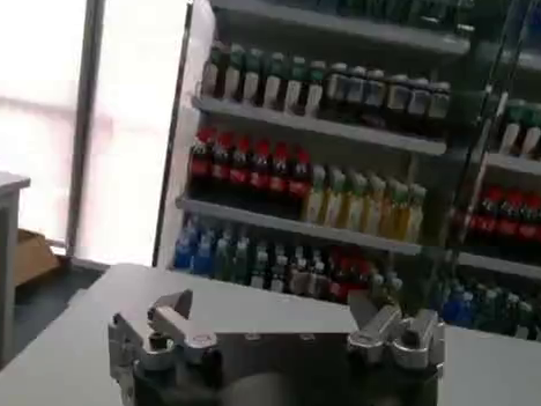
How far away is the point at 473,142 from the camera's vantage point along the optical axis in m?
1.213

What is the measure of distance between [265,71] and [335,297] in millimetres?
846

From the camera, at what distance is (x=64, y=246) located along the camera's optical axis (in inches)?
81.17

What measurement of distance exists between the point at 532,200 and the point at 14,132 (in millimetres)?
2405

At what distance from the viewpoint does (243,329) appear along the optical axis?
0.490 meters

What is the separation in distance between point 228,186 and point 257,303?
0.851 meters

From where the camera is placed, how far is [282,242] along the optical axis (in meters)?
1.584

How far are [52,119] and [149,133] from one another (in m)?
0.528

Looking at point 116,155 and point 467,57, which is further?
point 116,155

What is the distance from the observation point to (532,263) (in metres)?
1.375

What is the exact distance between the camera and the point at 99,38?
6.055 feet

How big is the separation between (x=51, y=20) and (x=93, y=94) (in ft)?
1.358

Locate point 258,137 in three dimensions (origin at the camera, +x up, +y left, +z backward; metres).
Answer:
(0.284, 0.054, -1.653)

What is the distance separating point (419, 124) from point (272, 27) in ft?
2.107

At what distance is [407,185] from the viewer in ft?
4.555

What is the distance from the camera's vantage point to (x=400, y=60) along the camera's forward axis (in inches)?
59.56

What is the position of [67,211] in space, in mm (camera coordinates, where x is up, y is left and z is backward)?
(-44, 1097, -1998)

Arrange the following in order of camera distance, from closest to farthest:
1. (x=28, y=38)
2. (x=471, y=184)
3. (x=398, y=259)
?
(x=471, y=184)
(x=398, y=259)
(x=28, y=38)

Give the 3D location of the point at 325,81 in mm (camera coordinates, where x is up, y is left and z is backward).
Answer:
(422, -189, -1341)

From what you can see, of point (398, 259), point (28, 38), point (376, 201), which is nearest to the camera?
point (376, 201)

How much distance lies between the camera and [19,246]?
175.4 centimetres

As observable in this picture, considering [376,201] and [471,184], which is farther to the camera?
[376,201]
